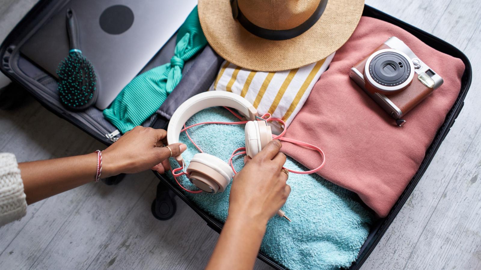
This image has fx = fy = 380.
What's the depth to the headphone headband? Use a full sentence. The z-distance from the camera to the headphone headband is 715 millimetres.
How far is the pink headphone cable from where the picture was taken? Use a full sentence. The pink headphone cable lies at roughly 715 millimetres from the camera.
How far away from the viewer does the green knit garment sit? Use a full sentence. From the lens, the green knit garment is about 753 millimetres away.
Between the green knit garment at pixel (156, 79) and the headphone headband at pixel (203, 104), what's the distance? Use a full sentence. Measured point to point, the green knit garment at pixel (156, 79) and the headphone headband at pixel (203, 104) are 116 millimetres apart.
depth of the teal folded towel at pixel (306, 204)
Use a full sentence. Looking through the camera, the teal folded towel at pixel (306, 204) is about 676 millimetres away.
Of the white headphone and the hairbrush, is the latter farther from the camera? Yes or no? yes
Is the spot at (444, 26) at less than 400 millimetres from the camera? Yes or no? no
